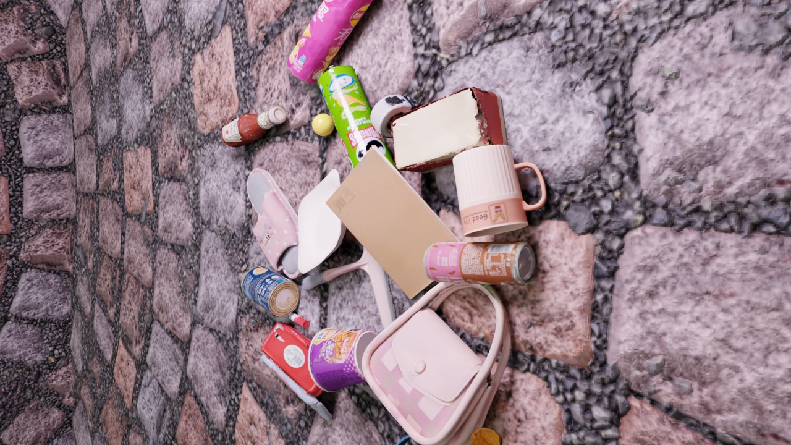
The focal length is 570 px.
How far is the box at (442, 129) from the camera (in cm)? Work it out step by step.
Edge pixels: (394, 148), (502, 109)
Actual span ≈ 16.4 cm
Apparent span = √((502 − 394)² + (148 − 109)²) = 115 px
Distance from the camera = focal length × actual span ÷ apparent span = 570 × 16.4 ÷ 115 = 81.3 cm
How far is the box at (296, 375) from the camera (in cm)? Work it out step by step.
Edge pixels: (261, 347), (332, 418)
Actual span ≈ 20.0 cm
Apparent span = √((332 − 261)² + (418 − 347)²) = 100 px
Distance from the camera = focal length × actual span ÷ apparent span = 570 × 20.0 ÷ 100 = 114.0 cm
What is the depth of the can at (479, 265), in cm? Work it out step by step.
Edge pixels: (423, 263), (536, 263)
Actual span ≈ 15.3 cm
Apparent span = 536 − 423 = 113 px
Distance from the camera = focal length × actual span ÷ apparent span = 570 × 15.3 ÷ 113 = 77.2 cm
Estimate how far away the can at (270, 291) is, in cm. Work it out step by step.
Edge pixels: (244, 275), (297, 306)
Actual span ≈ 12.6 cm
Apparent span = √((297 − 244)² + (306 − 275)²) = 61 px
Distance from the camera = focal length × actual span ÷ apparent span = 570 × 12.6 ÷ 61 = 117.7 cm
